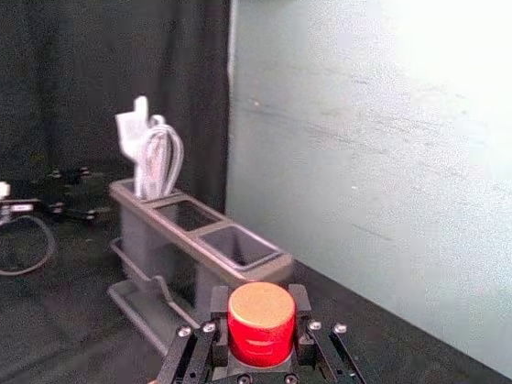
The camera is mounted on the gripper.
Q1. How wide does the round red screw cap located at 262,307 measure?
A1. Roughly 2.3 centimetres.

